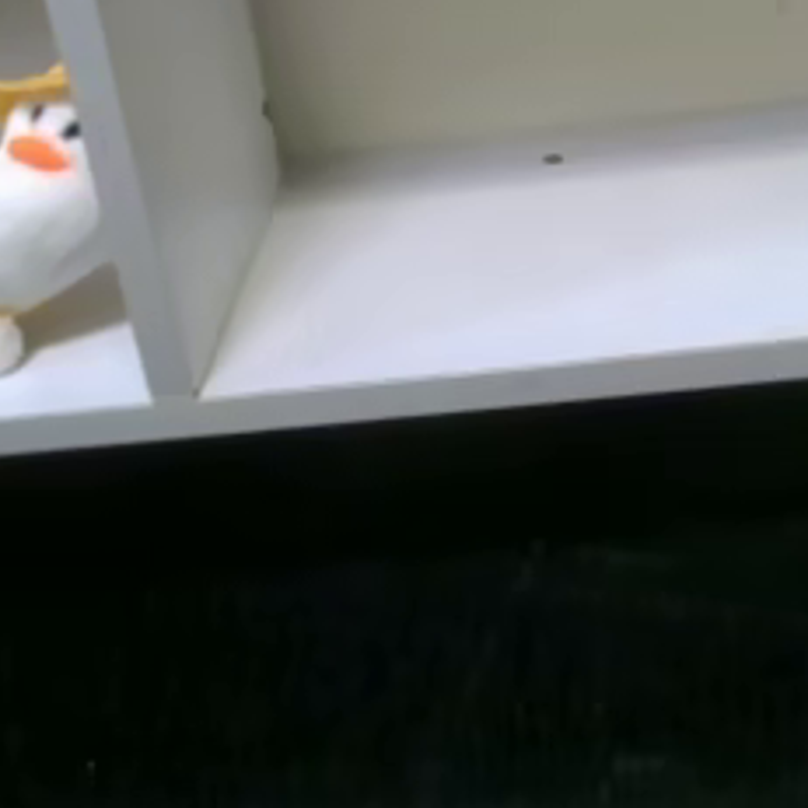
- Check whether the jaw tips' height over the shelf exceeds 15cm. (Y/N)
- N
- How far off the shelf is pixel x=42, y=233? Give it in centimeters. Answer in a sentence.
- It's 4.1cm up.
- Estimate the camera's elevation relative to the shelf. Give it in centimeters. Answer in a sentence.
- The camera is at 16.3cm.
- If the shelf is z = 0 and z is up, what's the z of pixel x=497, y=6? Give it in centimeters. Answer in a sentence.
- It's 5.3cm up.
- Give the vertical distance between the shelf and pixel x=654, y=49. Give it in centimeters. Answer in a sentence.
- Its height is 3.0cm.
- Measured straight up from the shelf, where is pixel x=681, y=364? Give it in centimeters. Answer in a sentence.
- It's 0.0cm up.
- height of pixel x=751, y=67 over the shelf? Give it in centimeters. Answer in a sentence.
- It's 1.8cm up.
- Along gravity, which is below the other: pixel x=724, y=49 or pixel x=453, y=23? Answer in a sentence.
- It's pixel x=724, y=49.
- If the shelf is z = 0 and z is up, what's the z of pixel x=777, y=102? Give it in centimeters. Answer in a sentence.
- Its height is 0.0cm.
